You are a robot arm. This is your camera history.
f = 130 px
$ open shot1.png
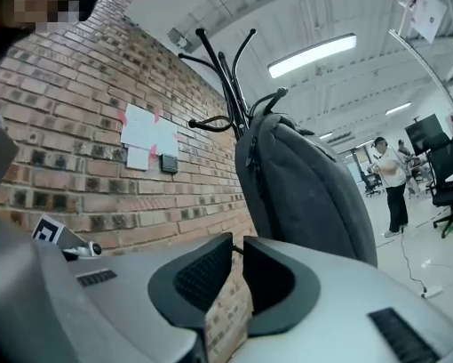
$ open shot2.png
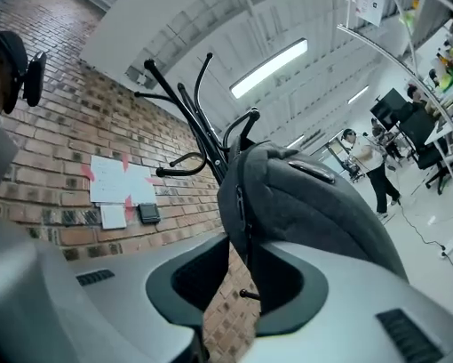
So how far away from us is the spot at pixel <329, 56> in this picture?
About 160.4cm
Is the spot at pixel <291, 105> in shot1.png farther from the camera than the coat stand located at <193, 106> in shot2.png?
Yes
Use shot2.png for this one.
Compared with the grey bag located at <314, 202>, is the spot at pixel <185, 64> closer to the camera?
No
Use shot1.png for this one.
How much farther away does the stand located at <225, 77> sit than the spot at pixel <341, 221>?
About 17.1cm
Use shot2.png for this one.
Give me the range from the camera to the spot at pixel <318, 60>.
About 166.7cm
